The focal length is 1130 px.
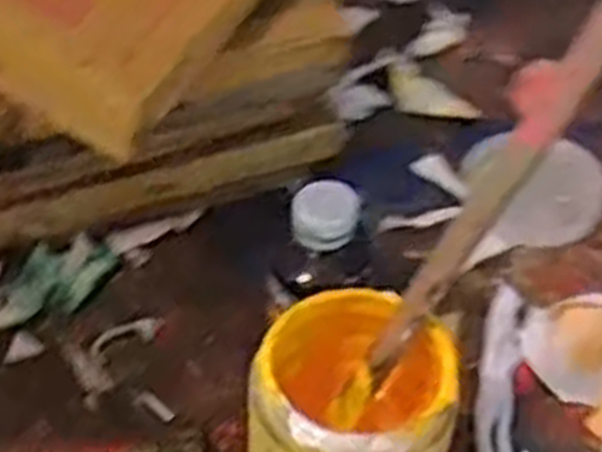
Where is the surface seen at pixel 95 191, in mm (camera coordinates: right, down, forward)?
(-131, -22, 717)

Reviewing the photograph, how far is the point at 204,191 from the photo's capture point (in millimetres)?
748

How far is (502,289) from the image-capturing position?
2.296ft

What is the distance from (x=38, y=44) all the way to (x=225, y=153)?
7.94 inches

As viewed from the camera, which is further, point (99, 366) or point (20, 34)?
point (99, 366)

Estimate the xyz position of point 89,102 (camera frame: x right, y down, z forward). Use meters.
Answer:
(-0.108, -0.063, 0.576)

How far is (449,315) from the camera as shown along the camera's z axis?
0.699 m

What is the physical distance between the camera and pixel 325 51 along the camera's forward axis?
671 millimetres

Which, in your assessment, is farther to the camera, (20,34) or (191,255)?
(191,255)

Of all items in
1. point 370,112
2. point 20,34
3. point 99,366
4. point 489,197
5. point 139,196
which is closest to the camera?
point 489,197

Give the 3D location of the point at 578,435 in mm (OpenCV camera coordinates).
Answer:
(157, 119, 641)

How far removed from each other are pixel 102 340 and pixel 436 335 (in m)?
0.244

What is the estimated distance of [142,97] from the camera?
571 millimetres

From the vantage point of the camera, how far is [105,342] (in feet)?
2.207

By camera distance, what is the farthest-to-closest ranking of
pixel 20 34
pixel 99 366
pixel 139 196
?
pixel 139 196 → pixel 99 366 → pixel 20 34

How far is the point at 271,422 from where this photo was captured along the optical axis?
19.38 inches

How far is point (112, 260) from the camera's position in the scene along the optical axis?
71.0 cm

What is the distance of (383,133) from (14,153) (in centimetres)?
27.6

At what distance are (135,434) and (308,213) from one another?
0.166m

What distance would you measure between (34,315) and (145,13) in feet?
0.680

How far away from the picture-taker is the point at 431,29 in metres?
0.861

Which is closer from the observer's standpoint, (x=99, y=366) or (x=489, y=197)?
(x=489, y=197)

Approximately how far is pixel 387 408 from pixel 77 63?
23.5 cm
